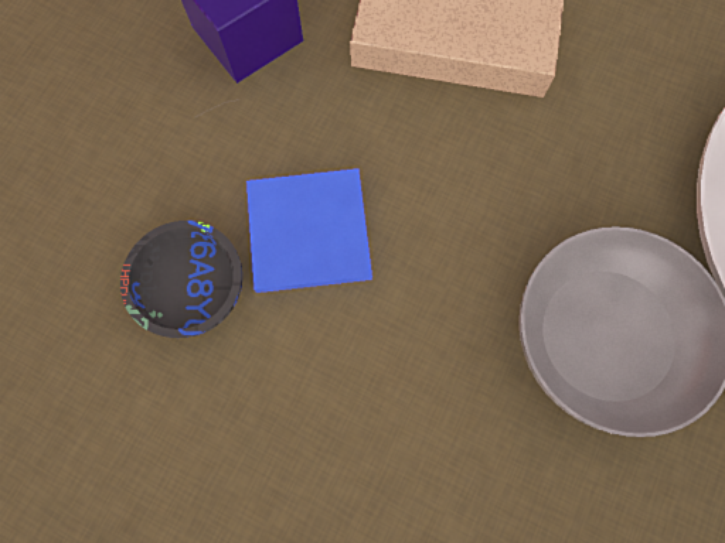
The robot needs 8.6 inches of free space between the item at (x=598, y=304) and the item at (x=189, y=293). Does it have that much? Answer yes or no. no
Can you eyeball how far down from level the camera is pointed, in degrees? around 75°
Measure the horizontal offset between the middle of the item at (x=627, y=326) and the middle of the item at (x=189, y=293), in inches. around 8.2 inches
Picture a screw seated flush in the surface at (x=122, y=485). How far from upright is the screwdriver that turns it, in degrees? around 0°
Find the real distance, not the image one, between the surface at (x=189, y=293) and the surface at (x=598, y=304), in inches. around 8.0 inches
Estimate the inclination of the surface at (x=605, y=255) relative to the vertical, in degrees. around 50°
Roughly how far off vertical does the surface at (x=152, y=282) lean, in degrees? around 90°
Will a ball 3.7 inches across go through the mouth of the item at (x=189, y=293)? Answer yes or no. no
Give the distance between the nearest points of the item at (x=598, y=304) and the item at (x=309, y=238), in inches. around 2.8 inches
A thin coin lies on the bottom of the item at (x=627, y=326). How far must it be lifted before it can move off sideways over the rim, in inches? around 0.8 inches
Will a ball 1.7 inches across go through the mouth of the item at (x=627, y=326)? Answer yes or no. yes
